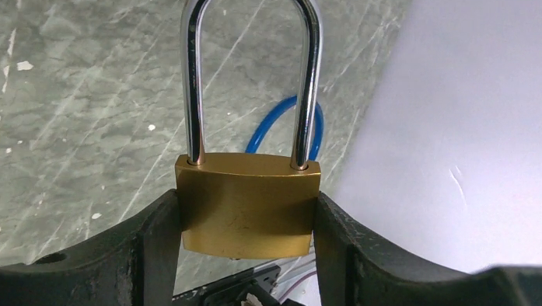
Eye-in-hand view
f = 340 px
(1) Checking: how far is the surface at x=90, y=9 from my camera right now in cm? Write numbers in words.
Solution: Twenty-four centimetres
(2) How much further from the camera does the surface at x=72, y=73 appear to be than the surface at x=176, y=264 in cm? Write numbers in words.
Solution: Twelve centimetres
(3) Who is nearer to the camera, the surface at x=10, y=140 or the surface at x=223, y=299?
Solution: The surface at x=10, y=140
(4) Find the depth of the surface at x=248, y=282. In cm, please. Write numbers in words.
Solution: Fifty-five centimetres
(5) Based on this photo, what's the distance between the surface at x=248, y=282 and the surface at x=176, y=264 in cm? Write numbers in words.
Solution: Forty-six centimetres
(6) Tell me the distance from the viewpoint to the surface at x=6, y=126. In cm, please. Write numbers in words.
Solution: Twenty-two centimetres
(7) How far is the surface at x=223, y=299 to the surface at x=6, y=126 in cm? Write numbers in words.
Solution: Forty centimetres
